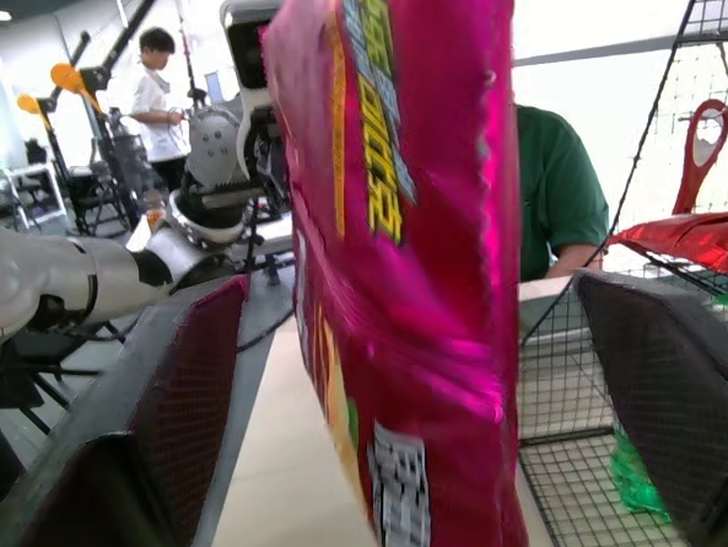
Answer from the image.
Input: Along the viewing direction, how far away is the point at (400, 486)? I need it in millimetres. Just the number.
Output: 106
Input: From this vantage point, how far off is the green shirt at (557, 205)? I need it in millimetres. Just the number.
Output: 953
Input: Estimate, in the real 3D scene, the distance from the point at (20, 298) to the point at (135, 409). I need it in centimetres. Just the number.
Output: 30.1
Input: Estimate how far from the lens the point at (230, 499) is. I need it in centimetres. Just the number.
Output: 43.2
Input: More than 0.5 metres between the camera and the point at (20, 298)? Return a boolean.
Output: False
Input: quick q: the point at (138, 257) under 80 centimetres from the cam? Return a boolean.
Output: True
